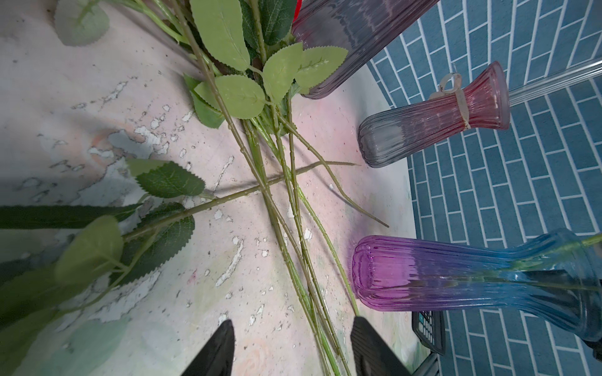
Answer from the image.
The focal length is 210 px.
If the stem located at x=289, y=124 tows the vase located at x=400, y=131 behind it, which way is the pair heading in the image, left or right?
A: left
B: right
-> A
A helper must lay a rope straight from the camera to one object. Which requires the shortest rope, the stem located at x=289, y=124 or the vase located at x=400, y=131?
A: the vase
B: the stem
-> B
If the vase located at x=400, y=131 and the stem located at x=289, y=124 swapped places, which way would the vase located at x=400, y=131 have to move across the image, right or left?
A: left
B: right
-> A
